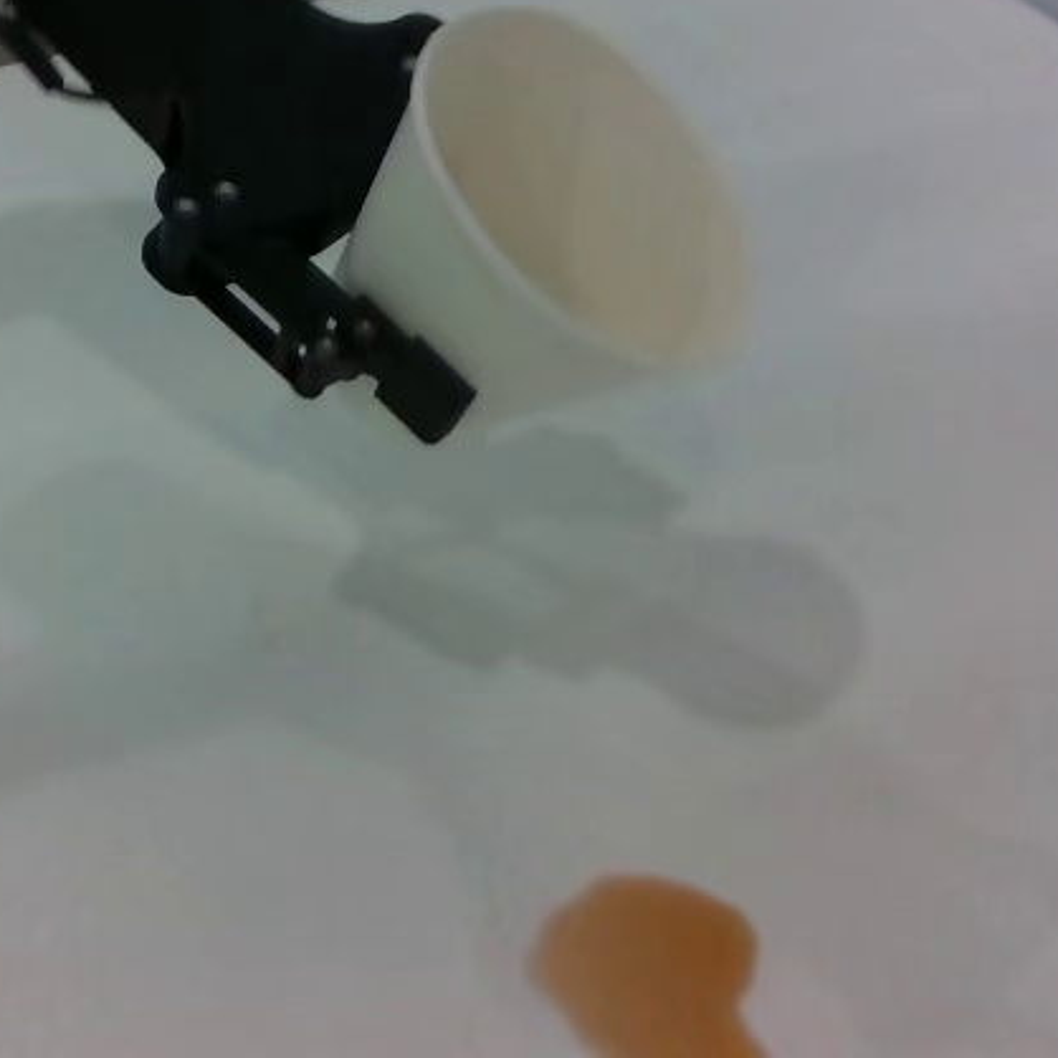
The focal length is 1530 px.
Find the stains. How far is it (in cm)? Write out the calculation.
Position in the image: (654, 958)
Edge pixels: (530, 966), (755, 966)
Size in the image = 755 - 530 = 225 px
Actual size: about 4.7 cm
Depth = focal length * actual size / size in the image = 1530 * 4.7 / 225 = 32.0 cm
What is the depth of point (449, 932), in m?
0.34
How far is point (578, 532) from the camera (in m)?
0.44
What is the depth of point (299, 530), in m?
0.45
